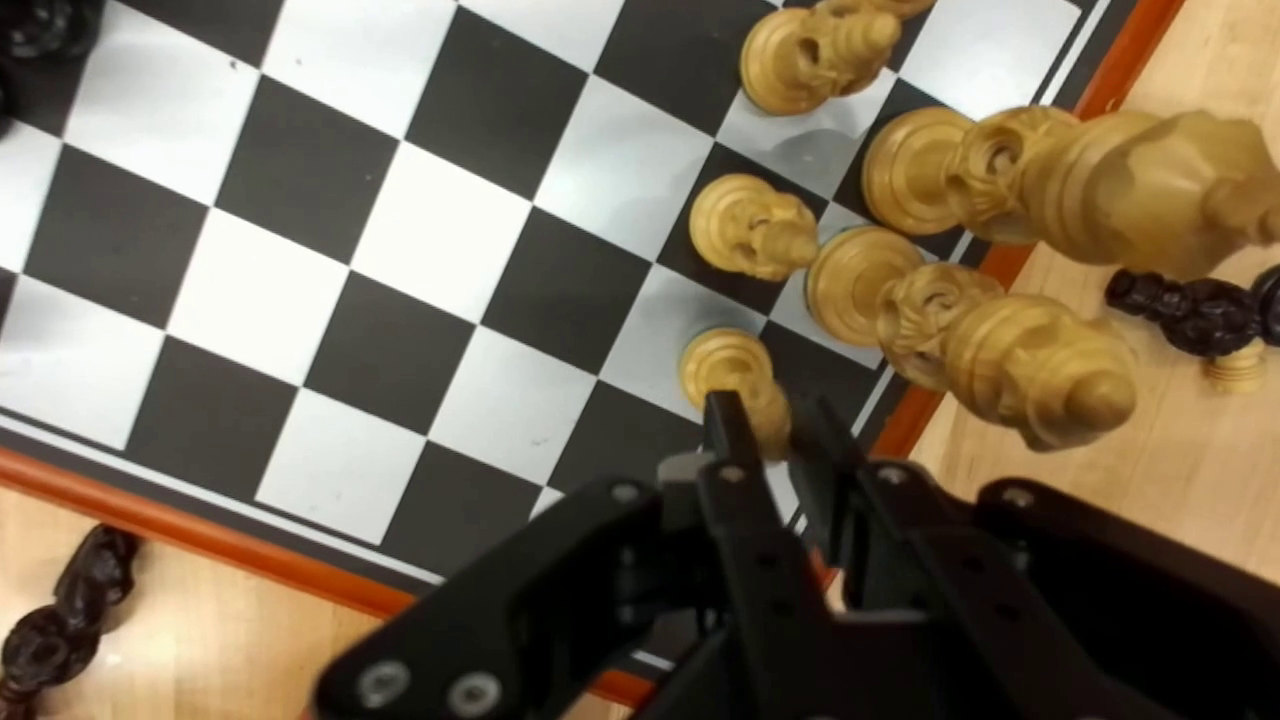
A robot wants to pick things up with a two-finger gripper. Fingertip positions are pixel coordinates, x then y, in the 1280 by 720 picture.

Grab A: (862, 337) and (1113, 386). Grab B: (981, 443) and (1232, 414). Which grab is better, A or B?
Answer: A

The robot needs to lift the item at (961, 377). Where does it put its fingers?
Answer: [[858, 419], [1135, 287]]

